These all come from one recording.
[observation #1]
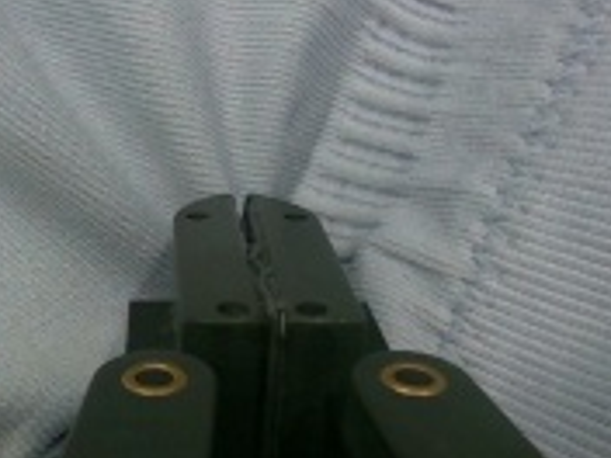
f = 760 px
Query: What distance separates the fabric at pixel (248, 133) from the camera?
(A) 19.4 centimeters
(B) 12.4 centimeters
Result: (B)
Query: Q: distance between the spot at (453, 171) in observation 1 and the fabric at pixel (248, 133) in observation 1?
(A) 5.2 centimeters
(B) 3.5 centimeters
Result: (B)
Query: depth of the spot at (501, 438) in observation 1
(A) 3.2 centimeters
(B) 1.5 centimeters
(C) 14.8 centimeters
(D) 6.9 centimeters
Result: (D)
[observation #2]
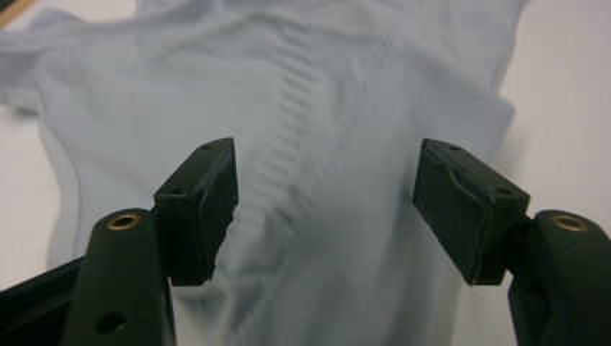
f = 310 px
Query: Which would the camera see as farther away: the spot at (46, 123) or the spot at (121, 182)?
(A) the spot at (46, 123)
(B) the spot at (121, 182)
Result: (A)
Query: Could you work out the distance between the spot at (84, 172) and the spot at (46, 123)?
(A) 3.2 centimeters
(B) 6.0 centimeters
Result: (B)
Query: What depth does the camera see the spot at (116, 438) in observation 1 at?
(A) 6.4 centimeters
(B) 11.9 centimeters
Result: (A)
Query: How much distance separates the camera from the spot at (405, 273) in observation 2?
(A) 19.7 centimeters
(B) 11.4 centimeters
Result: (B)
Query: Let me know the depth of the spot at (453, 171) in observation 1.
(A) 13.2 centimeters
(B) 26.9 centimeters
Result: (A)
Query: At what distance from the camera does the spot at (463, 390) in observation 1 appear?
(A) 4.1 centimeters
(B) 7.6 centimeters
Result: (B)
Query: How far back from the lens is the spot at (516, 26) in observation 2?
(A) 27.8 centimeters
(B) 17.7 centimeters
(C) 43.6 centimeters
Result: (B)
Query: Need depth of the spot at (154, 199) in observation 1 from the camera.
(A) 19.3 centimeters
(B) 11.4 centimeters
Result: (B)
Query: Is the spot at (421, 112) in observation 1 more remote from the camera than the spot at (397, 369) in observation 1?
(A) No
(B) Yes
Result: (B)
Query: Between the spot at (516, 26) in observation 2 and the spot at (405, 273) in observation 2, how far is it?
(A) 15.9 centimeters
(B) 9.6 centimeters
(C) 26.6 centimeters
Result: (A)
